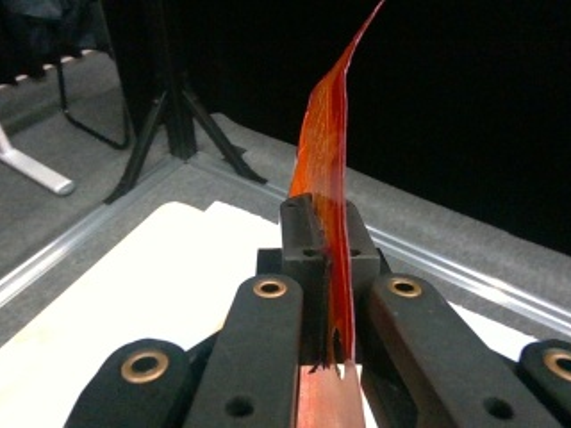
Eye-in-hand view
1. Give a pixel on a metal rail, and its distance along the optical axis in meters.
column 9, row 288, 1.10 m
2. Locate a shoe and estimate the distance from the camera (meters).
Not in frame.
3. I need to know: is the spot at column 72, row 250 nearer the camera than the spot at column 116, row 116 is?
Yes.
